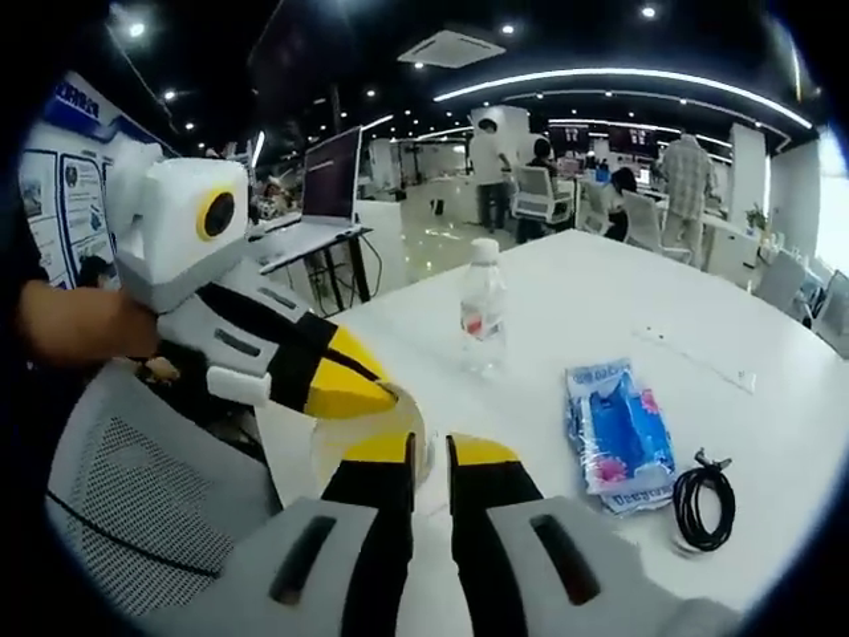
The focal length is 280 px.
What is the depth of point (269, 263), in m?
0.49
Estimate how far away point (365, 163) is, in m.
5.28
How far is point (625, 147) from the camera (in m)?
2.07
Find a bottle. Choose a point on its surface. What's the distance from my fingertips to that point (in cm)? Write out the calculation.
Where the fingertips would meet: pixel (453, 427), depth ~ 12.8 cm
Bottle: pixel (482, 304), depth ~ 32.2 cm
Ahead = object depth - fingertip depth = 32.2 - 12.8 = 19.4 cm
Right of the fingertips ~ 4.9 cm
Down from the fingertips ~ -6.5 cm
Total distance = sqrt(ahead**2 + right**2 + down**2) = sqrt(19.4**2 + 4.9**2 + (-6.5)**2) = 21.0 cm
